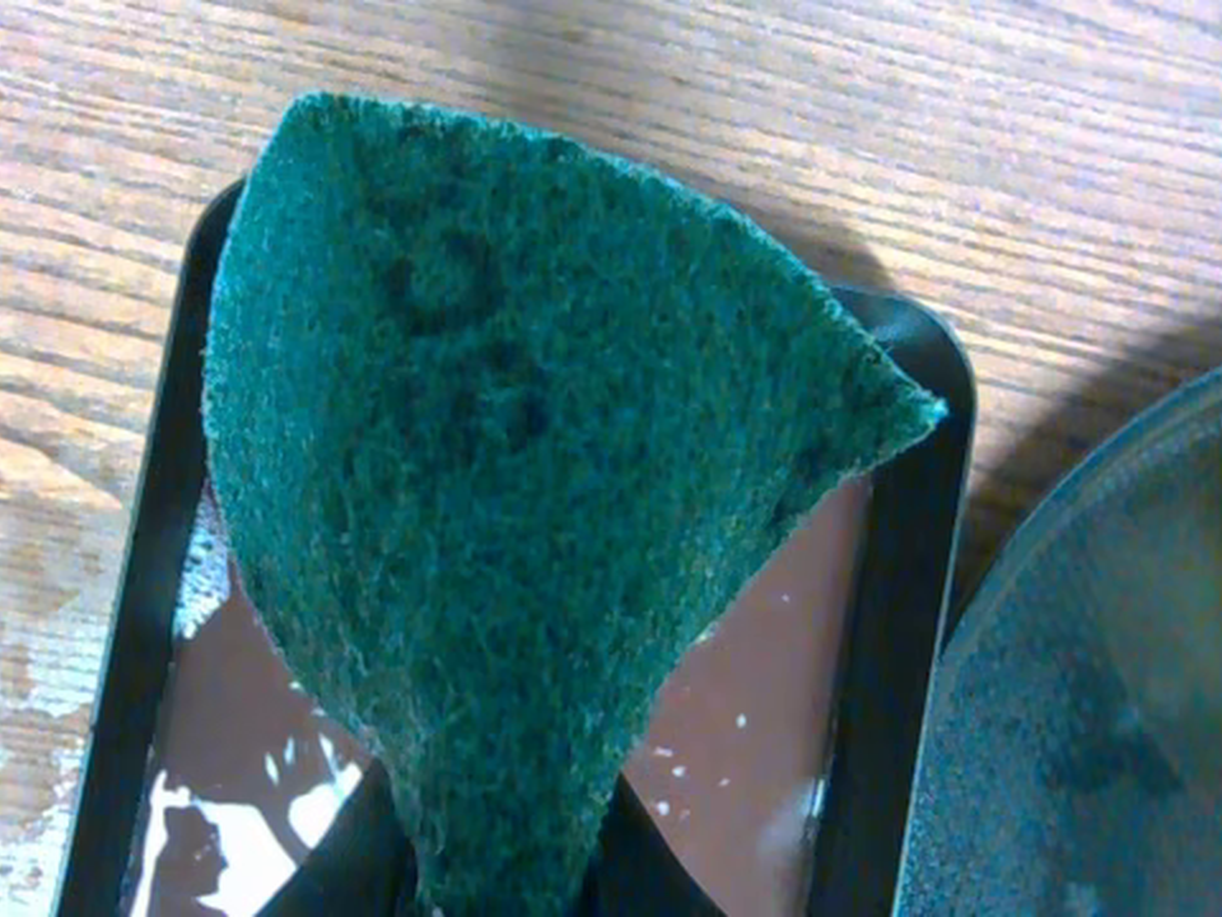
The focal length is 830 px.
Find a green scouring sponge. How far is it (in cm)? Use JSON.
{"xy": [551, 390], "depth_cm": 6.6}
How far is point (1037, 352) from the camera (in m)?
0.243
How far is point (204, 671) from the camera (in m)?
0.207
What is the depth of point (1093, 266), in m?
0.246
